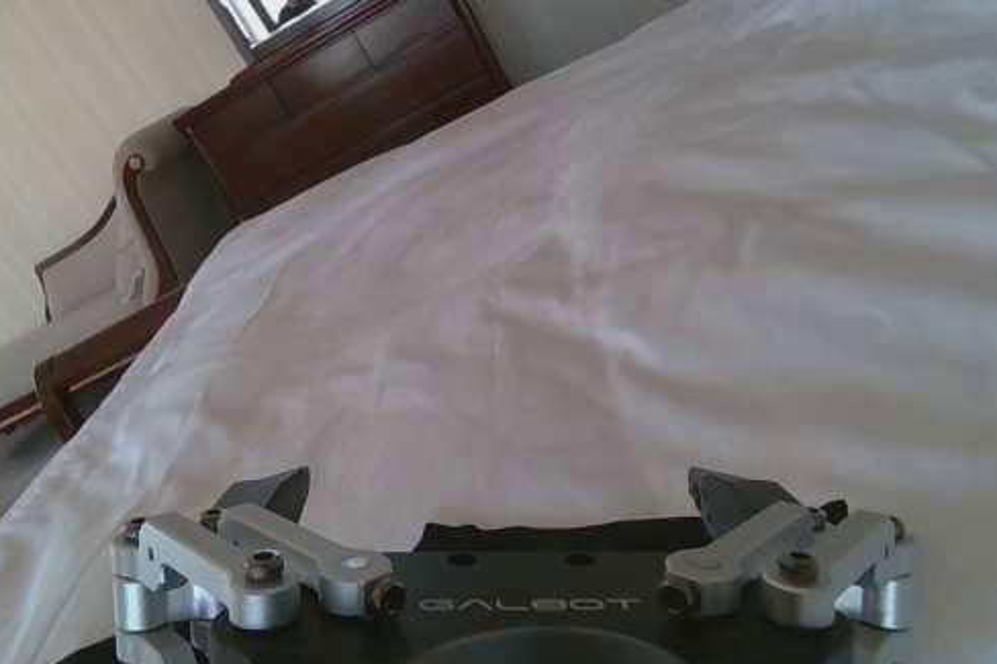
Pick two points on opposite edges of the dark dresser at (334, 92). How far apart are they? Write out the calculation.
True span: about 112.0 cm
Opposite edges: (206, 157), (474, 23)
Span in pixels = sqrt((474 - 206)^2 + (157 - 23)^2) = 300 px
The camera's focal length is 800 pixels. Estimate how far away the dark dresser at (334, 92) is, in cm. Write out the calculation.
Distance = focal length * true span / span in pixels = 800 * 112.0 / 300 = 298.7 cm
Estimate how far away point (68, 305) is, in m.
3.682
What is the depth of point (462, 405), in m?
0.526
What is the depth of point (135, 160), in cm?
276.4
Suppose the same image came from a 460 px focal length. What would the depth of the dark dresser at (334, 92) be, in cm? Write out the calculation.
Distance = focal length * true span / span in pixels = 460 * 112.0 / 300 = 171.7 cm
